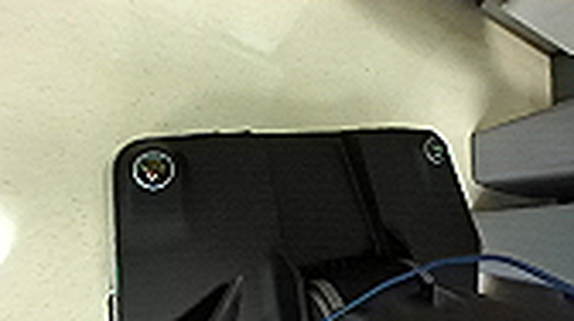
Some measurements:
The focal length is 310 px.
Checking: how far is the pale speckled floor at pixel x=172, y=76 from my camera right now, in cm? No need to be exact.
78
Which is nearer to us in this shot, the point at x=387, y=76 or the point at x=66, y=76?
point at x=66, y=76
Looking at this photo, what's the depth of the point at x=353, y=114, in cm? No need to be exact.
95
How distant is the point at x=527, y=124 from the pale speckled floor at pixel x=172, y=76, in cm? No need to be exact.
103
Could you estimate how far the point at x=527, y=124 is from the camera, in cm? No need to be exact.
93
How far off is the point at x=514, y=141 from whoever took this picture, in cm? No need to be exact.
95
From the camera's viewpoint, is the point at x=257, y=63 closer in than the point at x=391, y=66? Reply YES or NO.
YES.
